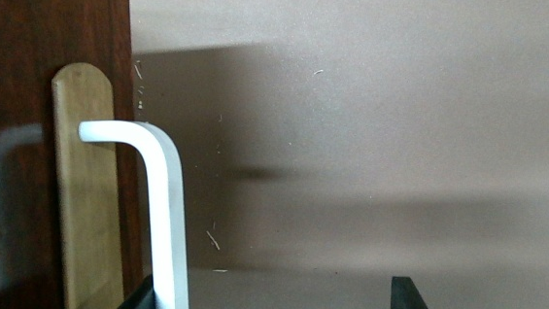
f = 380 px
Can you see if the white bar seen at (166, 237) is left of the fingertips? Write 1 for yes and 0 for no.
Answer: 1
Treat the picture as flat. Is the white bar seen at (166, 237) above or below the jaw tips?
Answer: above
